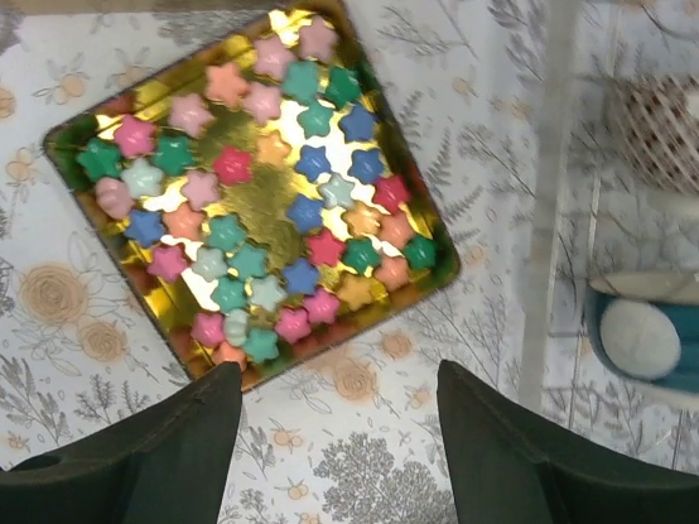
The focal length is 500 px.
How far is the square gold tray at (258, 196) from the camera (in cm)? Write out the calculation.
Physical span ≈ 17.5 cm
Edge pixels: (184, 59), (334, 342)
Span in pixels = √((334 - 184)² + (342 - 59)²) = 320 px
Depth = focal length × physical span / span in pixels = 500 × 17.5 / 320 = 27.3 cm
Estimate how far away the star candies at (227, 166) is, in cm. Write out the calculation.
Physical span ≈ 2.2 cm
Edge pixels: (212, 166), (250, 166)
Span in pixels = 250 - 212 = 38 px
Depth = focal length × physical span / span in pixels = 500 × 2.2 / 38 = 28.9 cm
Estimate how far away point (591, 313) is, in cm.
28.0
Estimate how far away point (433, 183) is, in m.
0.32
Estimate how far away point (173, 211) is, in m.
0.29
